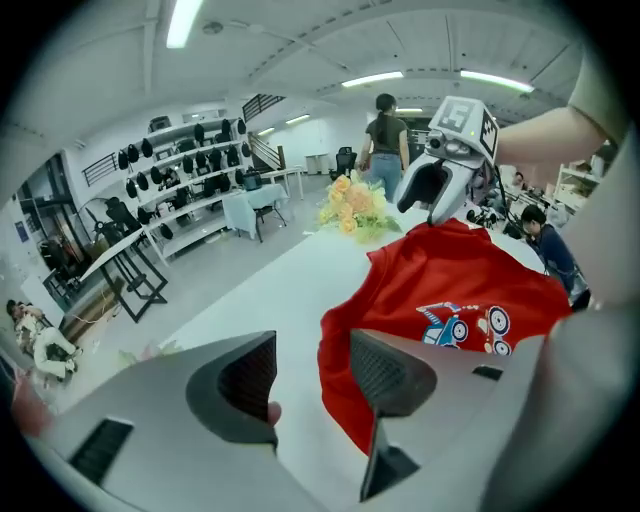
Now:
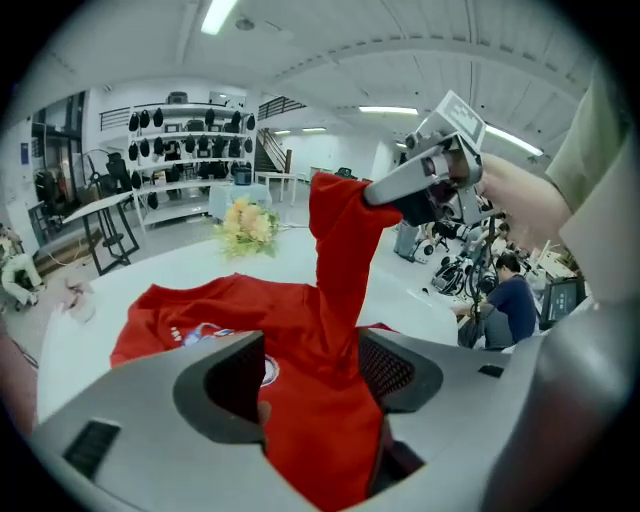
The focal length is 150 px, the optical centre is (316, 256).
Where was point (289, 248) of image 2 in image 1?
[400, 222]
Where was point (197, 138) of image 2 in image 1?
[193, 156]
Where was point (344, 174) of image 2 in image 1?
[346, 153]
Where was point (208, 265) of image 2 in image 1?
[352, 256]
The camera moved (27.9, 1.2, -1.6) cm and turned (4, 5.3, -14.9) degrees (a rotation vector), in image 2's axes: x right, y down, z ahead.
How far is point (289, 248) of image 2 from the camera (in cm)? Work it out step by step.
Match in image 1: (400, 222)
Lens distortion: too large to triangulate
Depth by eye ≈ 41.1 cm
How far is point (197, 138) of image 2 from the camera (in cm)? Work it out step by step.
Match in image 1: (193, 156)
Lens distortion: too large to triangulate
Depth by eye ≈ 158.4 cm
